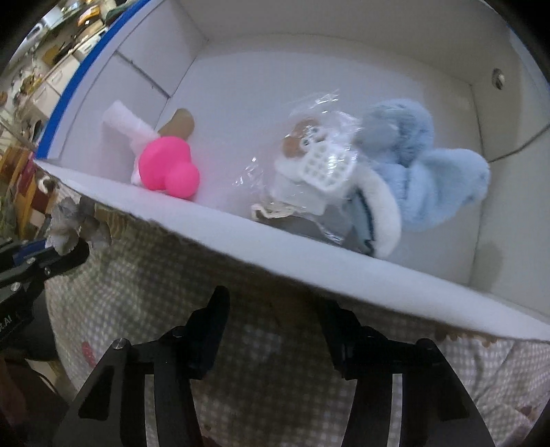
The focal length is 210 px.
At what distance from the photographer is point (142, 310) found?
122mm

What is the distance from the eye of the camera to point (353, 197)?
93 millimetres

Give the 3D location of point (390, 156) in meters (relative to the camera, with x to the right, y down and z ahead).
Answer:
(0.063, -0.044, 0.095)

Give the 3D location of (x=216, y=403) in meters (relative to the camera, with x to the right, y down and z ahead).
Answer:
(-0.033, 0.095, 0.091)

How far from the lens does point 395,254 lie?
4.53 inches

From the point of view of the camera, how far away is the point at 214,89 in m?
0.16

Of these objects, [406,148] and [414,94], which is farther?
[414,94]

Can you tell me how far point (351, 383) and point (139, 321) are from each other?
14.1 cm

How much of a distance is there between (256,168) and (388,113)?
0.09 metres

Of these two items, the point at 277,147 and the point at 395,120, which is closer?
the point at 395,120

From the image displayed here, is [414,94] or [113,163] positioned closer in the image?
[414,94]

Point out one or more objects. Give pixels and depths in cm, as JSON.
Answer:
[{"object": "blue plush", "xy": [423, 165], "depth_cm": 8.6}, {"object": "bagged small toy", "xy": [316, 172], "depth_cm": 8.1}]

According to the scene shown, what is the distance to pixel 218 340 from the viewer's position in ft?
0.28

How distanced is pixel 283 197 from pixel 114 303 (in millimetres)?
148

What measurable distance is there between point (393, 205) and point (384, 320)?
0.07 meters

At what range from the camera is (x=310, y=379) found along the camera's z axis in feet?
0.32

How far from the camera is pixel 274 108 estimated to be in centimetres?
14.0

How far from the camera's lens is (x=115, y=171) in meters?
0.15
